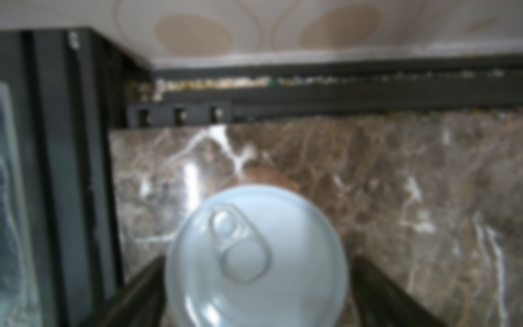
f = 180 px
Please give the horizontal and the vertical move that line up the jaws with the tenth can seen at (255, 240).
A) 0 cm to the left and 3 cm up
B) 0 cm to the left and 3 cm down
A
